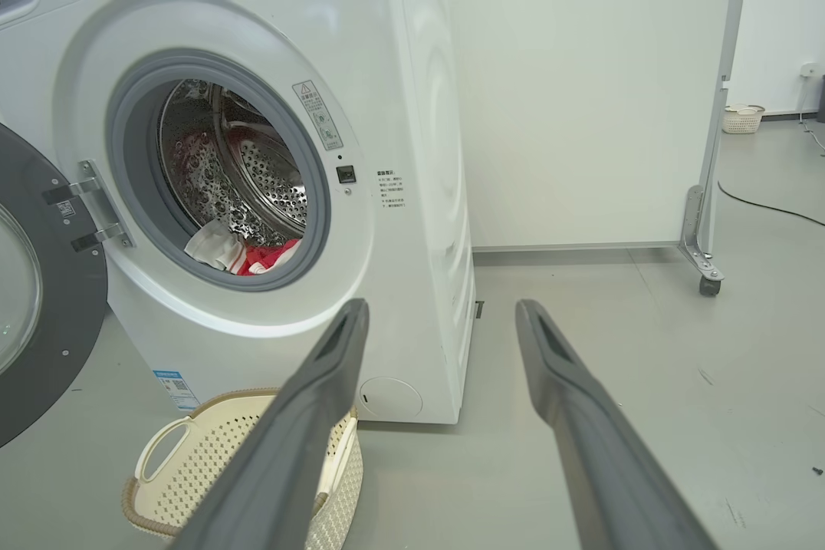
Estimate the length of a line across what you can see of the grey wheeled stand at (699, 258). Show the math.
Real size ~ 24.1 cm
Edges: (687, 200), (708, 296)
Apparent size = sqrt((708 - 687)**2 + (296 - 200)**2) = 98 px
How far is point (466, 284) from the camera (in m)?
0.79
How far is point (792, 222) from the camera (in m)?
1.14
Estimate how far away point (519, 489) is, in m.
0.53
